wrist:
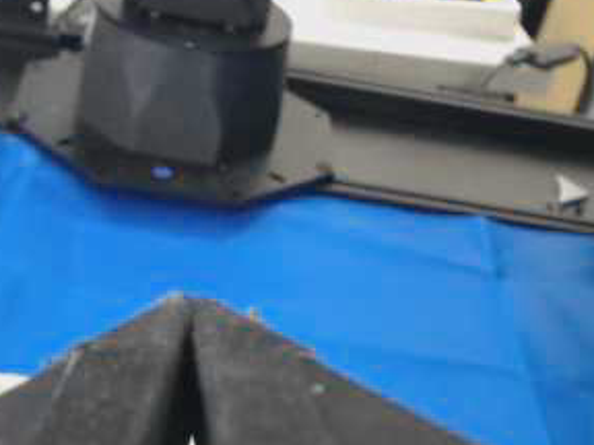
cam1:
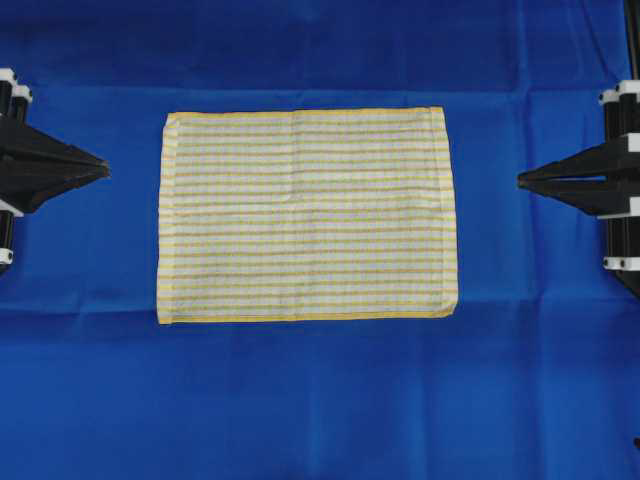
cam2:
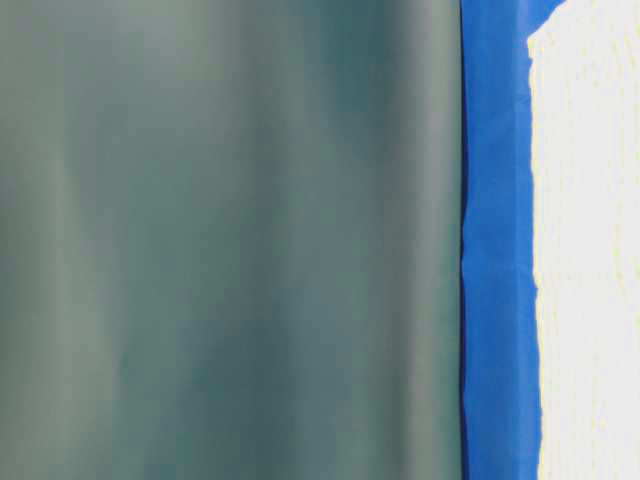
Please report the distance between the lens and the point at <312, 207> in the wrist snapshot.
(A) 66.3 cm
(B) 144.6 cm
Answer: A
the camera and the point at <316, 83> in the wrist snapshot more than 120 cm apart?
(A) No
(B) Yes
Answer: A
